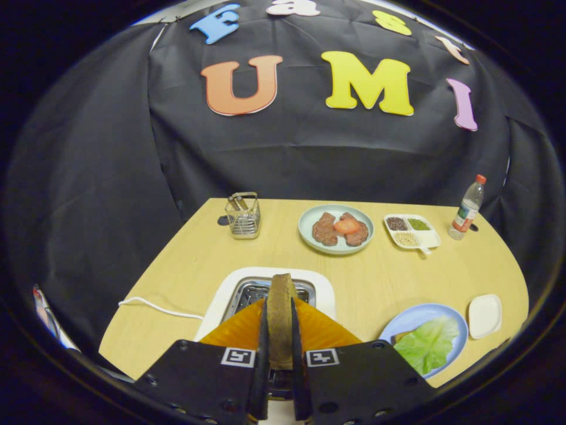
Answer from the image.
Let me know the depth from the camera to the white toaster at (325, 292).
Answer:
Its depth is about 17 cm.
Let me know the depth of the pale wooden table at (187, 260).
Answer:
Its depth is about 42 cm.
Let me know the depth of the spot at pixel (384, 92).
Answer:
Its depth is about 50 cm.
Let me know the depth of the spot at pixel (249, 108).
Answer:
Its depth is about 60 cm.
